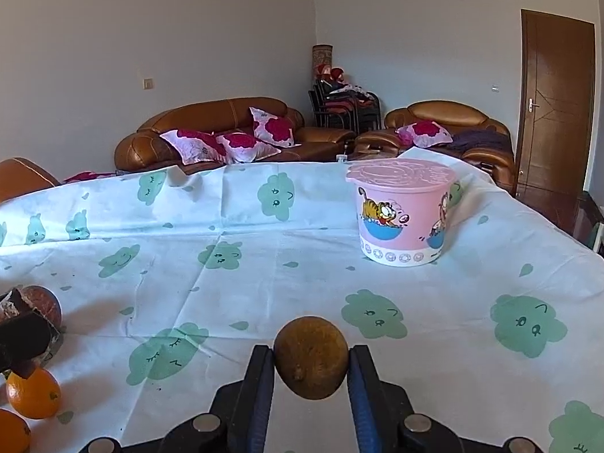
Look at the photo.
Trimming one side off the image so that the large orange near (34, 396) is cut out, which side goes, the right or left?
Left
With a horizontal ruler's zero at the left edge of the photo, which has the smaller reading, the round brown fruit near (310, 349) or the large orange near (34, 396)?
The large orange
